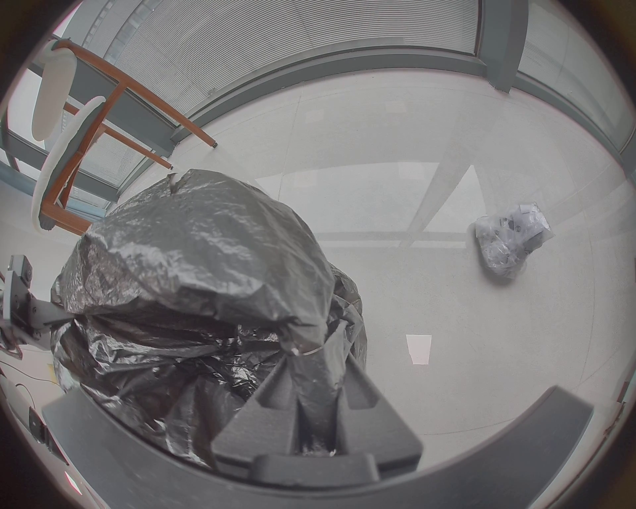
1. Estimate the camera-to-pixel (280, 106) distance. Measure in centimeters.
Around 42 cm
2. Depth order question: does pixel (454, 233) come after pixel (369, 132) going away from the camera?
No
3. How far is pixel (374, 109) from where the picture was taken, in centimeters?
Around 31 cm
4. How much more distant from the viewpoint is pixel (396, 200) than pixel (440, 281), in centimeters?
Around 4 cm
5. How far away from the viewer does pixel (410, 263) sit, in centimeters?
Around 24 cm
